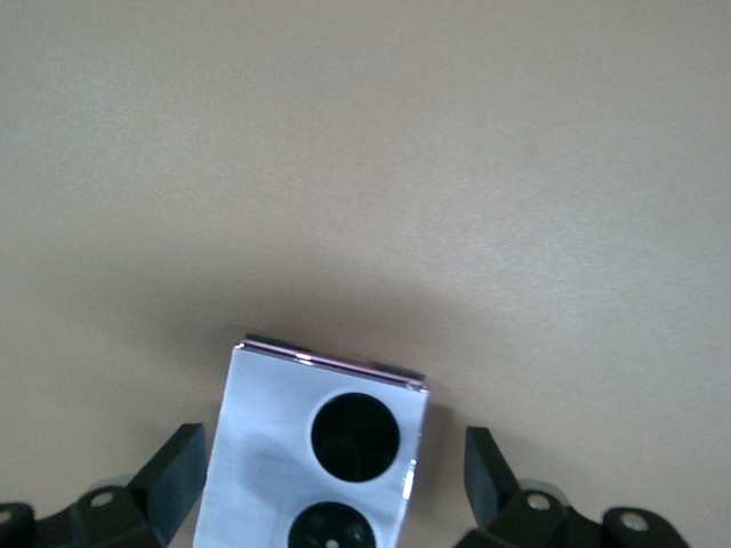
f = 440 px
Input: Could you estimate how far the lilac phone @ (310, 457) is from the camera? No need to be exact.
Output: 16cm.
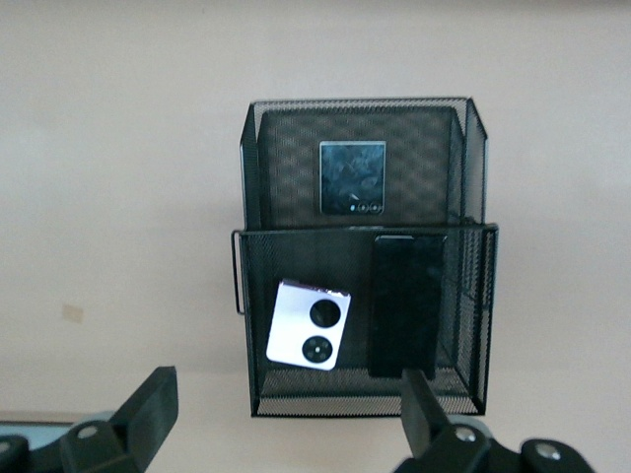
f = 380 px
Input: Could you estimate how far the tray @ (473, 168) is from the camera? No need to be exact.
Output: 41cm.
